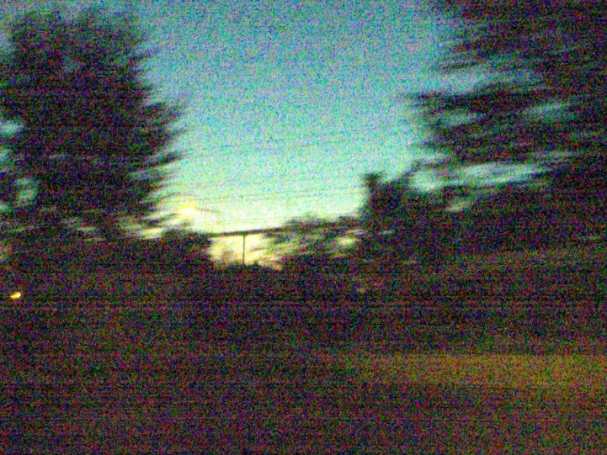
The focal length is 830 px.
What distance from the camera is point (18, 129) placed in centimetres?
2212

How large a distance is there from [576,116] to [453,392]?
10.8 m

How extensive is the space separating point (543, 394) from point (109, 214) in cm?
1790

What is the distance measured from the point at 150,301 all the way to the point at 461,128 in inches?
305

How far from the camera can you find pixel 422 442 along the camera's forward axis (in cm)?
463

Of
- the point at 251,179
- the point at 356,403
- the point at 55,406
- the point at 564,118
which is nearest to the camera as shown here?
the point at 356,403

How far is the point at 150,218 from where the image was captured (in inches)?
866

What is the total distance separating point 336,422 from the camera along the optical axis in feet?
15.7

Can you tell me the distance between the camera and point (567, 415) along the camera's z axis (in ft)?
14.8

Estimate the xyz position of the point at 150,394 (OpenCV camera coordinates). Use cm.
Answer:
(-102, 107, 538)

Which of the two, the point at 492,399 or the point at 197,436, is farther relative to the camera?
the point at 197,436

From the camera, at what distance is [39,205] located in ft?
72.1

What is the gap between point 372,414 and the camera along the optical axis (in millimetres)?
5049

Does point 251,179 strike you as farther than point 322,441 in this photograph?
Yes

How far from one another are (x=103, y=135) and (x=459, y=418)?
16243 millimetres

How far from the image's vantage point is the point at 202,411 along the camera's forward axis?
5185 mm

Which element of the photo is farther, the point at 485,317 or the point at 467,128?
the point at 467,128

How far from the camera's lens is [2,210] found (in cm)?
2336

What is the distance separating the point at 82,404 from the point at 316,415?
2.04m

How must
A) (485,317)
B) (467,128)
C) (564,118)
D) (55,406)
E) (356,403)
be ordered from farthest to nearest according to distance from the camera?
(467,128), (564,118), (485,317), (55,406), (356,403)

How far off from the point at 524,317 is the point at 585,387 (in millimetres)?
3481

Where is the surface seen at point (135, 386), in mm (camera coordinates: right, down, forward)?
(-1217, 1098, 5796)

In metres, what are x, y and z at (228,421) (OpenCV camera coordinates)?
(-0.47, 1.17, 5.10)
